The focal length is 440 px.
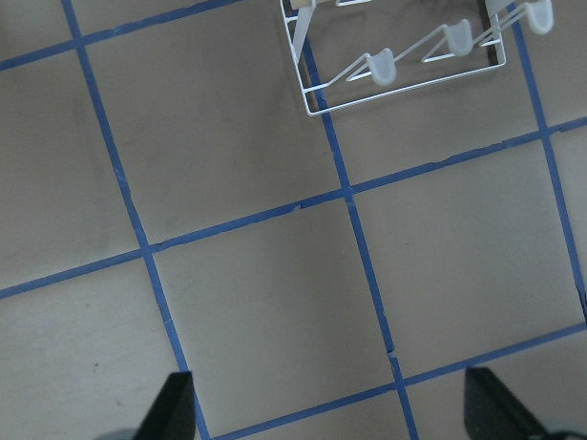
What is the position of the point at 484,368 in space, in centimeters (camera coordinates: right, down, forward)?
(6.0, 4.7, 14.0)

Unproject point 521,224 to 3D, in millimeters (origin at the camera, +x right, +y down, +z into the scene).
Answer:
(266, 6, 518)

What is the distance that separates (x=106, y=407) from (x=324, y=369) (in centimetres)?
25.7

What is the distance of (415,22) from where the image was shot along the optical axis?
1.613ft

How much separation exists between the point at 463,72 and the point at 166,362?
47.2cm

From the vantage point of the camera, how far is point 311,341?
517mm

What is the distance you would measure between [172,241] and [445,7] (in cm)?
40.2

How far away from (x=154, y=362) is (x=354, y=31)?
436 mm

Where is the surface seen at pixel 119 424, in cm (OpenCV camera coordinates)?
(-20.2, 23.8, 51.5)

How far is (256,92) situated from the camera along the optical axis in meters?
0.492

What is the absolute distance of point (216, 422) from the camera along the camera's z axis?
0.520 metres

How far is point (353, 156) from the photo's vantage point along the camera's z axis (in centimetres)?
50.2

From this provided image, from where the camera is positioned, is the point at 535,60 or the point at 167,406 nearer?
the point at 167,406

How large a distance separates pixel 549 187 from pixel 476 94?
0.456 feet

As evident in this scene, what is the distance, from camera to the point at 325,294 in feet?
1.686

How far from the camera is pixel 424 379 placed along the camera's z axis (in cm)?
52.7

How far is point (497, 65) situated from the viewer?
1.632 ft

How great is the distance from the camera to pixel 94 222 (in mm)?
495

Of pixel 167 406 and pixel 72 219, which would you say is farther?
pixel 72 219

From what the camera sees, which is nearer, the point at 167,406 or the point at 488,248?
the point at 167,406

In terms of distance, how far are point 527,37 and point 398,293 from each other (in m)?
0.325
